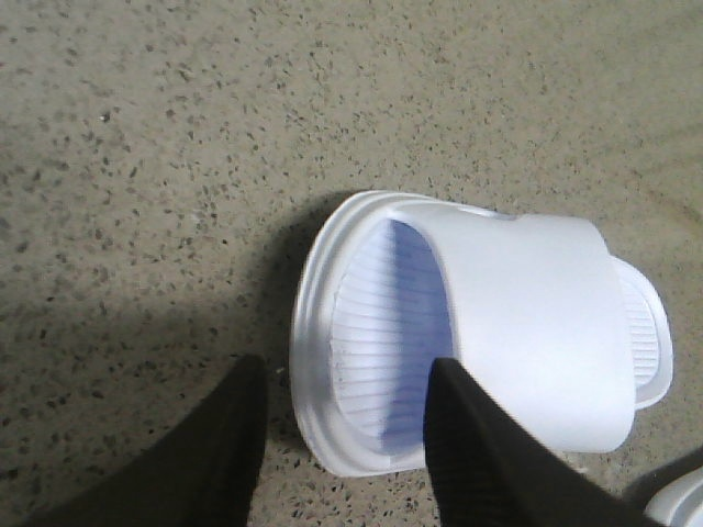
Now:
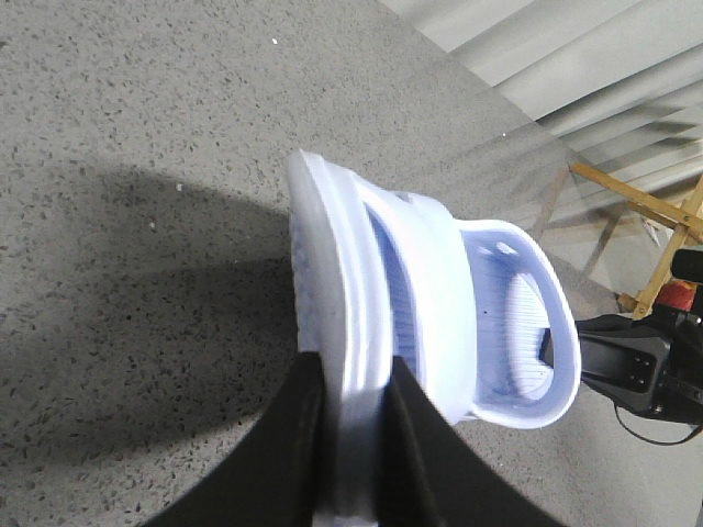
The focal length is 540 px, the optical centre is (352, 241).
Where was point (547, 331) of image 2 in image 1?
out of view
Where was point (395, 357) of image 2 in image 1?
moved
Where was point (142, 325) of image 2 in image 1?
[438, 157]
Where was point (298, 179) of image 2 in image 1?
moved
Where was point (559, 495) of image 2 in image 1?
out of view
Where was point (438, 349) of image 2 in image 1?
out of view
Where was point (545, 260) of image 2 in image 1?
out of view
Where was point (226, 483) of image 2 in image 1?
on the gripper
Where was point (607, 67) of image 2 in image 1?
out of view
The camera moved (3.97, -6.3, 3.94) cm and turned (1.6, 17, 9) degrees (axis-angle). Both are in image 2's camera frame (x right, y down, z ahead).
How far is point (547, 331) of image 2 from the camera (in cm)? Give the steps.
Match in image 1: out of view, so can't triangulate
Estimated depth ≈ 31.5 cm
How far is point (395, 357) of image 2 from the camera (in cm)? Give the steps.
Match in image 1: it moved, so can't triangulate
Estimated depth ≈ 11.5 cm
